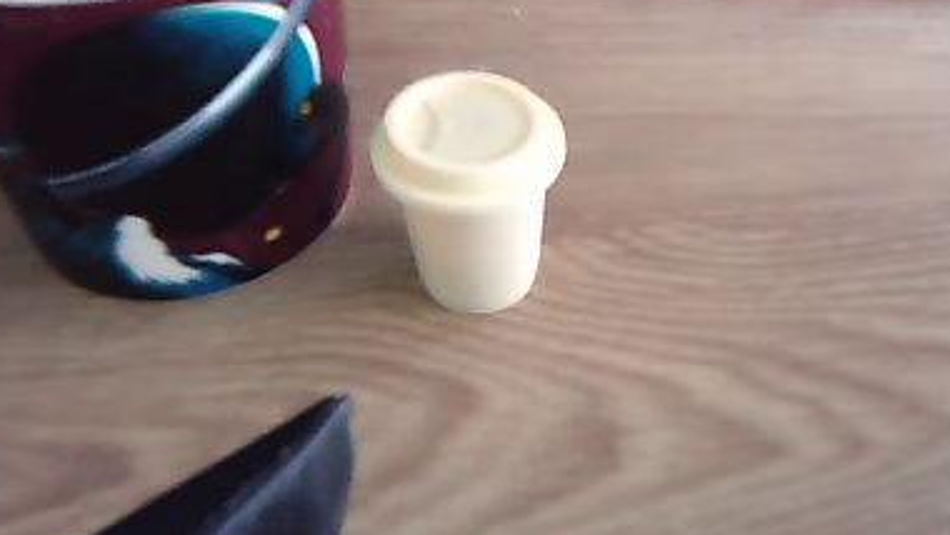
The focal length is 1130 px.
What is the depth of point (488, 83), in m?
0.227
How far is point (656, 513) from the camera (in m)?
0.204
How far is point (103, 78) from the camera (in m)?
0.193
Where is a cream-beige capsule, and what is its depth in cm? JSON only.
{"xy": [471, 193], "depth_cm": 20.9}
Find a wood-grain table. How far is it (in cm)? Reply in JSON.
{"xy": [811, 291], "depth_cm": 24.5}
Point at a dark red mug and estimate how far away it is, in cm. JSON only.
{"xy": [108, 53], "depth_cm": 19.0}
